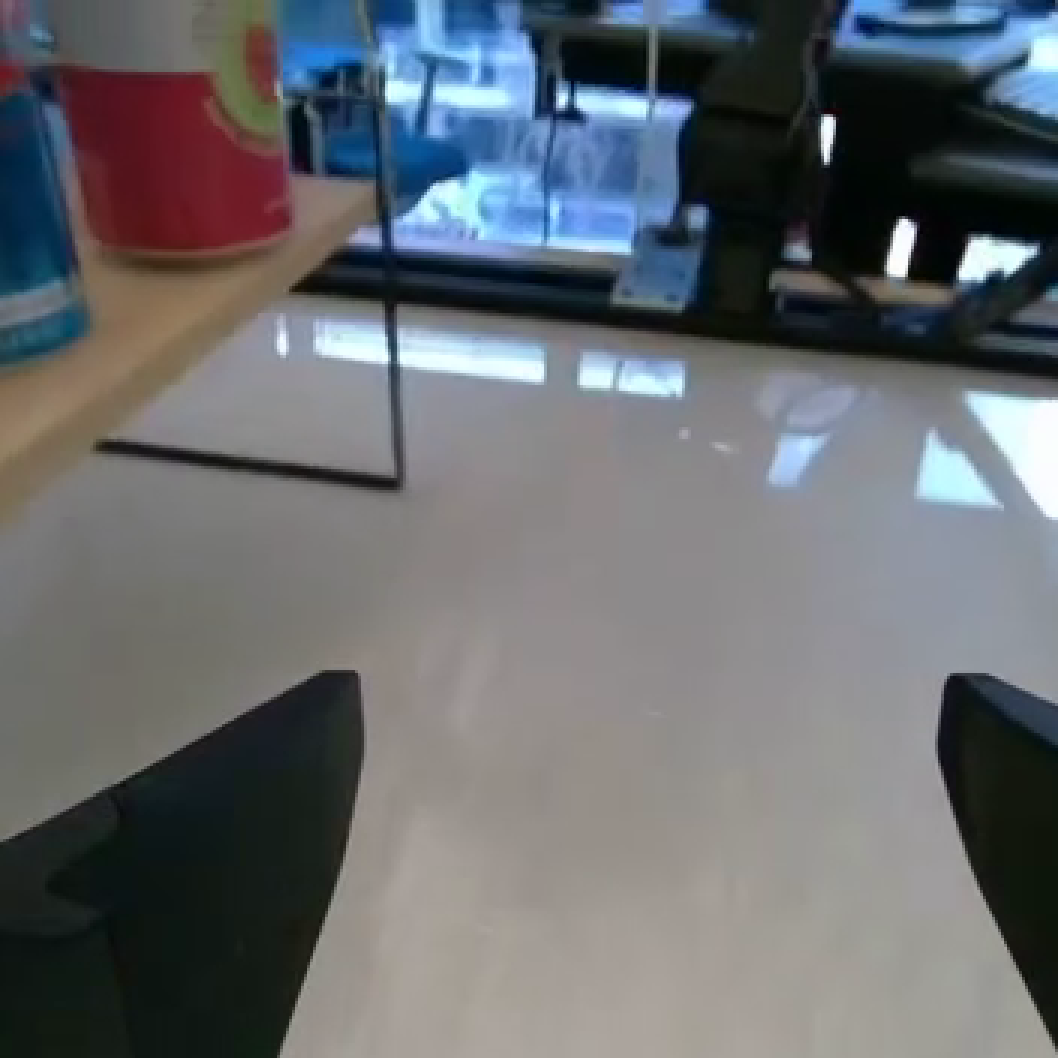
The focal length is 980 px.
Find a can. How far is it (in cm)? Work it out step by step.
Position in the image: (166, 73)
Edge pixels: (72, 135), (281, 119)
Size in pixels = sqrt((281 - 72)^2 + (135 - 119)^2) = 210 px
True size ≈ 6.1 cm
Depth = focal length * true size / size in pixels = 980 * 6.1 / 210 = 28.5 cm
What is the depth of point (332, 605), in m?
0.405
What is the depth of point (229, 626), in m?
0.391
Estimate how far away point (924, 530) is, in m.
0.472
